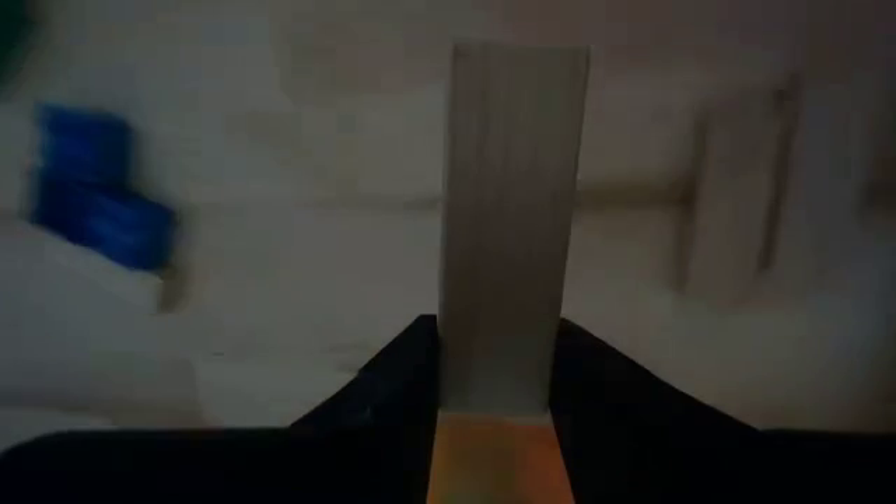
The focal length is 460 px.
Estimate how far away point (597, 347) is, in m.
0.087
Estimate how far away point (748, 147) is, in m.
0.169
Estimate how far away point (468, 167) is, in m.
0.086
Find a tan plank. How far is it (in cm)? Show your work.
Location: (518, 84)
Edges: (499, 411), (521, 48)
Size in pixels = √((521 - 499)² + (411 - 48)²) = 364 px
Actual size ≈ 7.1 cm
Depth = focal length · actual size / size in pixels = 460 · 7.1 / 364 = 9.0 cm
